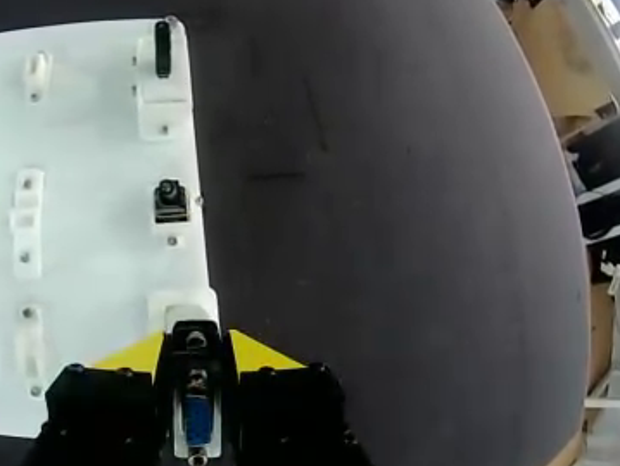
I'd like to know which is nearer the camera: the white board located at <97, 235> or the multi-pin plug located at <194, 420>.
The multi-pin plug
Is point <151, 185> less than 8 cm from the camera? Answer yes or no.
No
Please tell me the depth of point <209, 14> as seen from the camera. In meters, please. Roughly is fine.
0.22 m
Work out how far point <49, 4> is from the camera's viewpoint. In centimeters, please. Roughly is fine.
17 cm
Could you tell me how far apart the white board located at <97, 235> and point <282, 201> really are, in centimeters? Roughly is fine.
11 cm
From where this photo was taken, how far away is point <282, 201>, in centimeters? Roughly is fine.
21 cm
